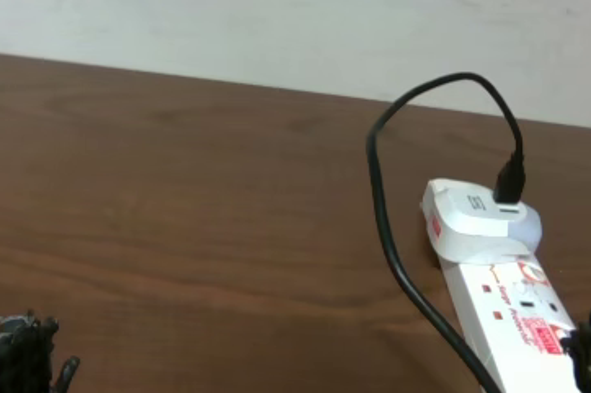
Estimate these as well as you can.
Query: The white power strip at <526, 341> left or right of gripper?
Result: right
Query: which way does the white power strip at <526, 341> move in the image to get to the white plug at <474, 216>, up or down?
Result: up
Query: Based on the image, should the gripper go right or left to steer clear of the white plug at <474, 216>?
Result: left
